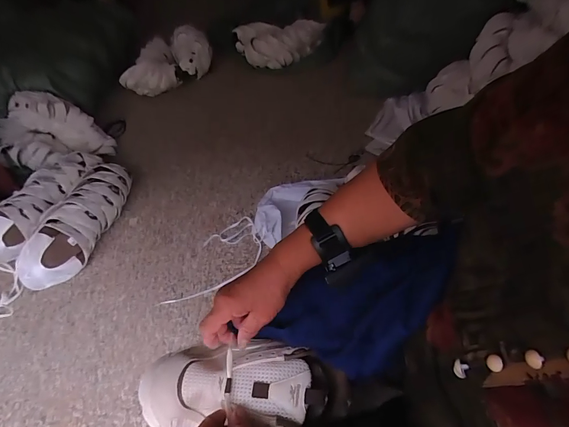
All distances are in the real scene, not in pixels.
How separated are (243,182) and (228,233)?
7.48 inches

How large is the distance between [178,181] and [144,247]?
267 millimetres

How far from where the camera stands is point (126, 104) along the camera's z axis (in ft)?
5.070

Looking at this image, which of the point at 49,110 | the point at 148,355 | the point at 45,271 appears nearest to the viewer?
the point at 148,355

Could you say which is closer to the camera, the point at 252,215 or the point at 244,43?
the point at 252,215

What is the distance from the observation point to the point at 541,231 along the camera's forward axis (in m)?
0.225

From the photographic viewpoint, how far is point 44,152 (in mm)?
1305

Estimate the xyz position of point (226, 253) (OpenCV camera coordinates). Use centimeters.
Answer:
(-17.7, 12.1, 101.6)

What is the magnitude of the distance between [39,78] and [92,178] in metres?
0.660

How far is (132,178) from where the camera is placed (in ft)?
3.990

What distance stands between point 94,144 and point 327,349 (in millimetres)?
1356

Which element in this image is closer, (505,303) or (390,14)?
(505,303)

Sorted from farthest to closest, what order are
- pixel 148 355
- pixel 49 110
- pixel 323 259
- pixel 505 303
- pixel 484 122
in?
pixel 49 110, pixel 148 355, pixel 323 259, pixel 484 122, pixel 505 303

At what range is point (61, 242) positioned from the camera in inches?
41.34

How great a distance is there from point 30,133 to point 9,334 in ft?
2.552

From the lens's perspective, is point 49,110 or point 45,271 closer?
point 45,271

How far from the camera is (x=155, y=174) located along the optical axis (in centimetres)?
122.1

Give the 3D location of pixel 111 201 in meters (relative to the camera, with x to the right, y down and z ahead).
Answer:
(-0.574, -0.038, 1.110)

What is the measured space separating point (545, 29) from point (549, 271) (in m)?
0.740

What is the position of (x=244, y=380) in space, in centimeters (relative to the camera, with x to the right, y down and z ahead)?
(-4.6, 19.1, 38.3)

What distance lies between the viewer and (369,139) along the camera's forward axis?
1145mm

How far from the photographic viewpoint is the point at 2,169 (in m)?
1.250

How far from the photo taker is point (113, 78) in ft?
5.157
